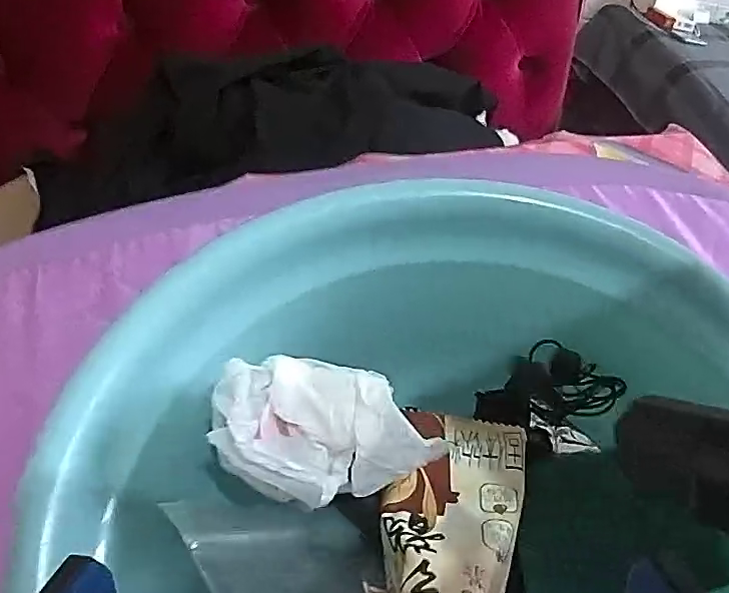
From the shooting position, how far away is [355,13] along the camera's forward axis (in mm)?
836

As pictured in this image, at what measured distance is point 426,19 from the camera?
0.864 meters

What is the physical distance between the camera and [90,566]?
94 millimetres

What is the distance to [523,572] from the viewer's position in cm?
17.8

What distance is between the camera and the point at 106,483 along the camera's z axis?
15.6 cm

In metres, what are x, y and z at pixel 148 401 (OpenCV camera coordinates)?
(-0.065, 0.030, 0.174)

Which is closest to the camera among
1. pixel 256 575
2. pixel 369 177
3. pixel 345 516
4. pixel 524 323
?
pixel 256 575

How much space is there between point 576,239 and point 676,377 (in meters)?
0.066

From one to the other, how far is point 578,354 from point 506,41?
2.708 feet

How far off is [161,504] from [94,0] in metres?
0.774

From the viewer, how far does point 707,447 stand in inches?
3.32

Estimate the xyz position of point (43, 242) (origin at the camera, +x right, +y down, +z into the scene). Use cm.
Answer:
(-18.1, -3.5, 31.6)

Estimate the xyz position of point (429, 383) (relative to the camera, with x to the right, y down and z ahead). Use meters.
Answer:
(0.026, 0.035, 0.245)

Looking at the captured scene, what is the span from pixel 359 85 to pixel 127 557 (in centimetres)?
67.5

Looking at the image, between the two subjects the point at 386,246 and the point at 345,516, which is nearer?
the point at 345,516

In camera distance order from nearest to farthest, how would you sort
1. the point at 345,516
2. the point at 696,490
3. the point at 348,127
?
the point at 696,490 < the point at 345,516 < the point at 348,127

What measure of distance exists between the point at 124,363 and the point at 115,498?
39mm

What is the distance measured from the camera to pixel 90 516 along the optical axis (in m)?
0.147

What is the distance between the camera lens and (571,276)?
0.227 m

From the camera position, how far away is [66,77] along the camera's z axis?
74.2cm

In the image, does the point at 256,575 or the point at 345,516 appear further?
the point at 345,516

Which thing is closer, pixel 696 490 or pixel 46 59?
pixel 696 490

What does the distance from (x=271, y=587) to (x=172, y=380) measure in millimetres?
70
